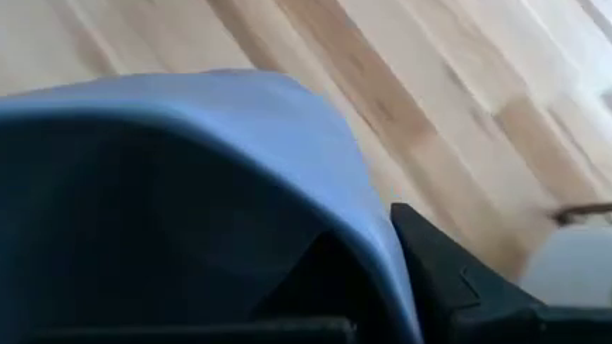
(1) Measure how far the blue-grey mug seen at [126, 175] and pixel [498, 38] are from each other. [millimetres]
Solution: Approximately 346 millimetres.
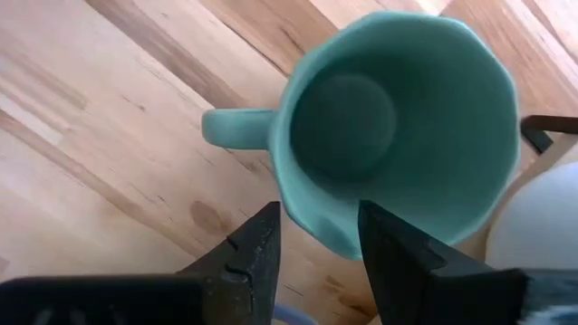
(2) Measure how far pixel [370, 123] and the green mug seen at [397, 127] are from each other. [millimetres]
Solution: Approximately 17 millimetres.
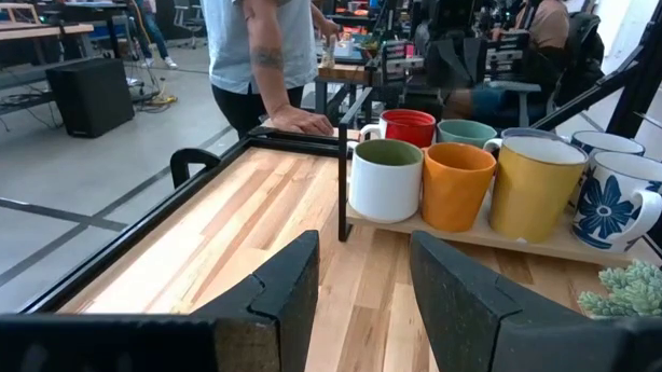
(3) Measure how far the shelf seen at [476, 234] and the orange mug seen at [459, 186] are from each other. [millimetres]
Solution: Approximately 86 millimetres.
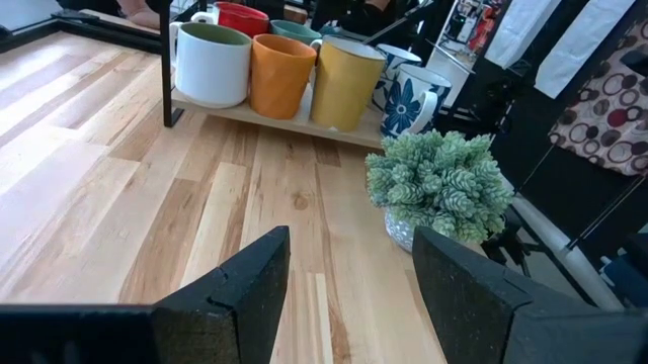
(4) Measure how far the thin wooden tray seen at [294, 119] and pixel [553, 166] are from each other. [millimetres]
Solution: Approximately 2429 millimetres.
